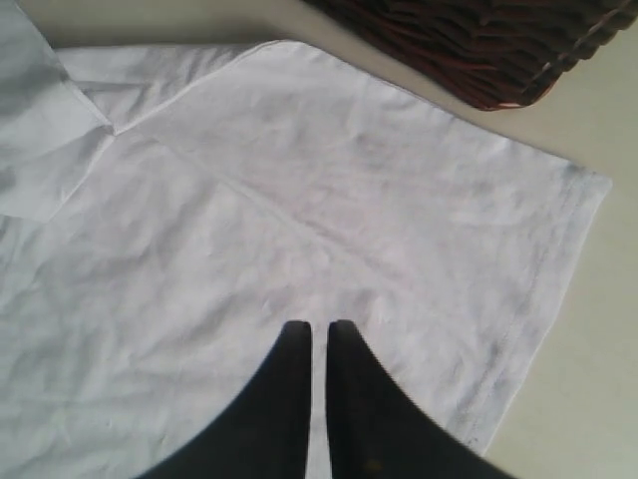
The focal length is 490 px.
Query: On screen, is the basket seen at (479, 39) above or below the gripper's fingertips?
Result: The basket seen at (479, 39) appears above the gripper's fingertips in the picture.
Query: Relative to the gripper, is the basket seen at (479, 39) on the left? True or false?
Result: False
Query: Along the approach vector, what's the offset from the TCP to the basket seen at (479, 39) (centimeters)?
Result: In the gripper's forward direction, the gap from the tips to the basket seen at (479, 39) measures 15.8 cm.
